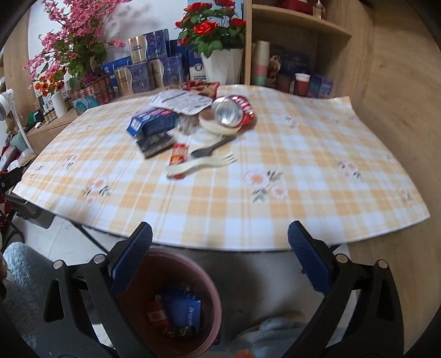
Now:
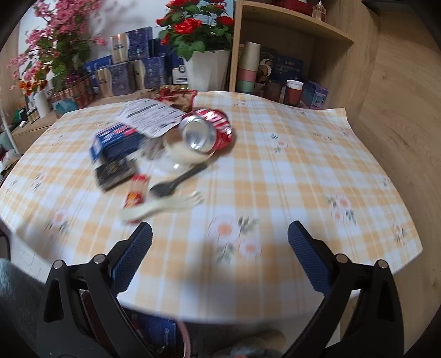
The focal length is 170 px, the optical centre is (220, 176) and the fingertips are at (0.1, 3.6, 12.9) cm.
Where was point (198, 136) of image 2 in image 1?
[228, 113]
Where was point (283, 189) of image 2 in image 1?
[300, 154]
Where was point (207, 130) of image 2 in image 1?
[235, 109]
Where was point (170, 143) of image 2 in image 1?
[205, 119]
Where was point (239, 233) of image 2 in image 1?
[269, 181]
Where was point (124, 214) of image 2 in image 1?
[170, 170]
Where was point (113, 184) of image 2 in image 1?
[155, 152]
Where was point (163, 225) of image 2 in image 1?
[206, 177]
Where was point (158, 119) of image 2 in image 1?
[191, 103]
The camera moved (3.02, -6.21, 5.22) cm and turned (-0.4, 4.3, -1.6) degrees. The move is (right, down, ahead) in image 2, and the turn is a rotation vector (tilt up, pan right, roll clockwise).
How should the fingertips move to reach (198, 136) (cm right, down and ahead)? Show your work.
Match in image 1: (228, 113)
Lens distortion: too large to triangulate
Depth by eye ~ 26.2 cm
Right of the camera ~ -3.6 cm
Down from the camera ~ -6.3 cm
Offset = (right, down, depth) - fingertips = (-3.6, -6.3, 26.2) - (0.1, 3.6, 12.9) = (-3.7, -9.9, 13.3) cm
Between the fingers? no
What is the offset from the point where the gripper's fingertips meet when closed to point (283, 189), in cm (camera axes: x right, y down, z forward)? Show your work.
Match in image 1: (300, 154)
Lens distortion: too large to triangulate
Depth by eye ~ 25.3 cm
Right of the camera ~ 9.8 cm
Down from the camera ~ 2.1 cm
Offset = (right, down, depth) - fingertips = (9.8, 2.1, 25.3) - (0.1, 3.6, 12.9) = (9.7, -1.5, 12.4) cm
Between the fingers? no
